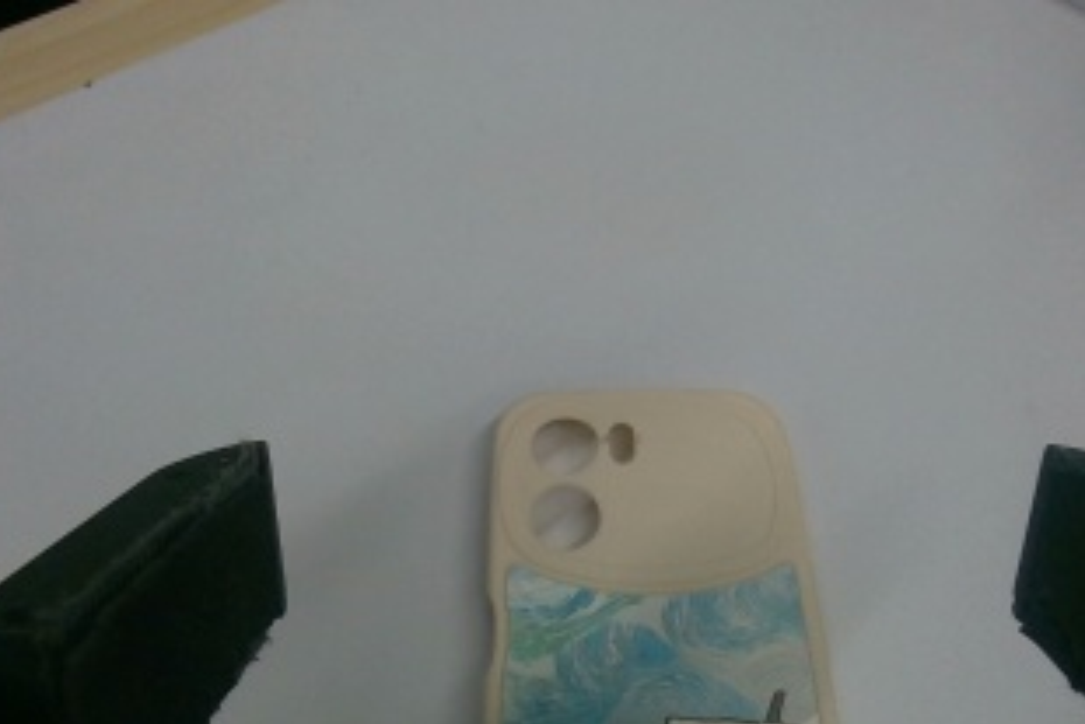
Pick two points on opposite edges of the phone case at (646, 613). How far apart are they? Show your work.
Actual size ≈ 8.3 cm
Opposite edges: (491, 613), (820, 613)
Size in pixels = 820 - 491 = 329 px
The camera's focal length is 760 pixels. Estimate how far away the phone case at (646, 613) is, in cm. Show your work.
Depth = focal length * actual size / size in pixels = 760 * 8.3 / 329 = 19.2 cm
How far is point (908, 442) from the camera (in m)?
0.225
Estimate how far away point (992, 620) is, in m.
0.199
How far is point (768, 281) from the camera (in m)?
0.255
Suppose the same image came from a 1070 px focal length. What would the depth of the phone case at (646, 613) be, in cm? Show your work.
Depth = focal length * actual size / size in pixels = 1070 * 8.3 / 329 = 27.0 cm
